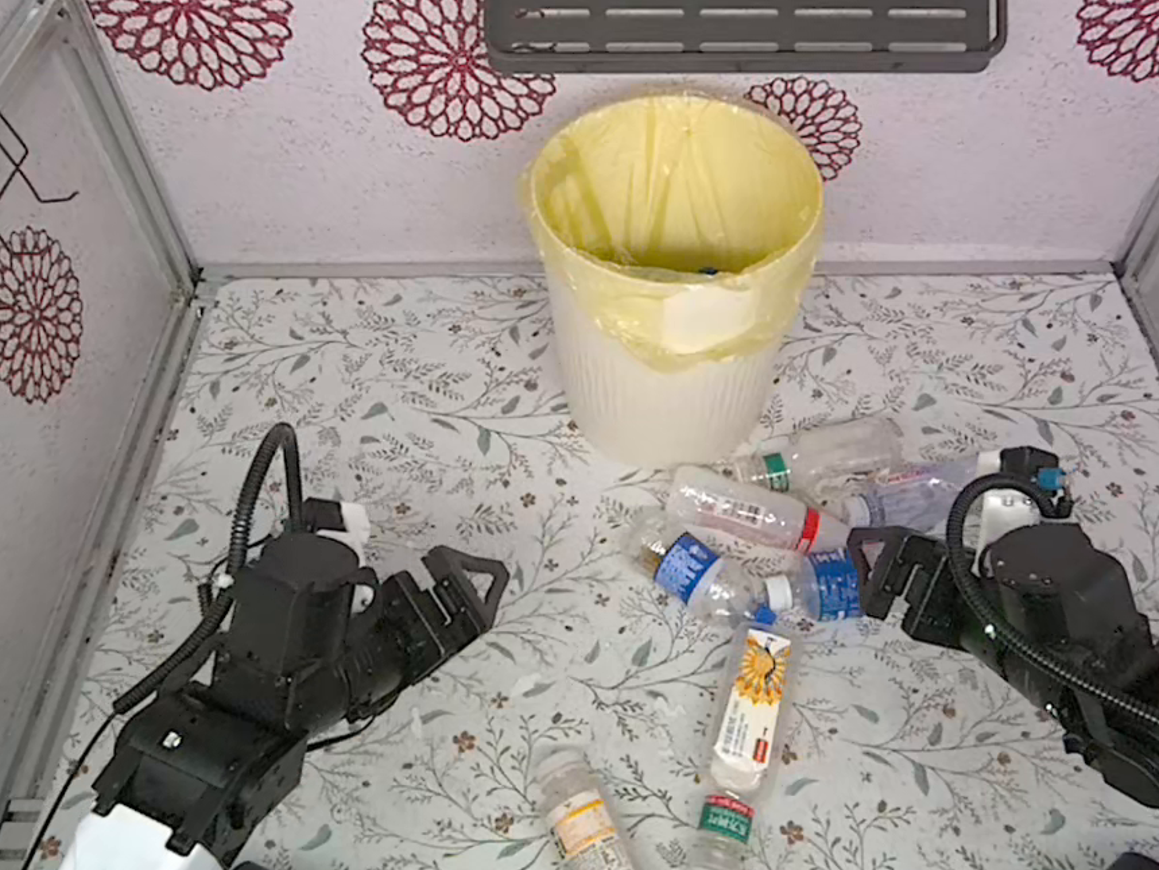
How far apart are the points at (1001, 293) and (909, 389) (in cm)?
20.1
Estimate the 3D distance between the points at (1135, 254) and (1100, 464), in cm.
33.7
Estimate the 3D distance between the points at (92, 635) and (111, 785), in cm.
51.3
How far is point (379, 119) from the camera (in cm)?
111.4
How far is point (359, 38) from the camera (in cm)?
103.9
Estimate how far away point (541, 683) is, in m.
0.906
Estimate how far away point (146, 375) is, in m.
1.196
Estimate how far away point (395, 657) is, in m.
0.653
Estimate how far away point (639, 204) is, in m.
1.058
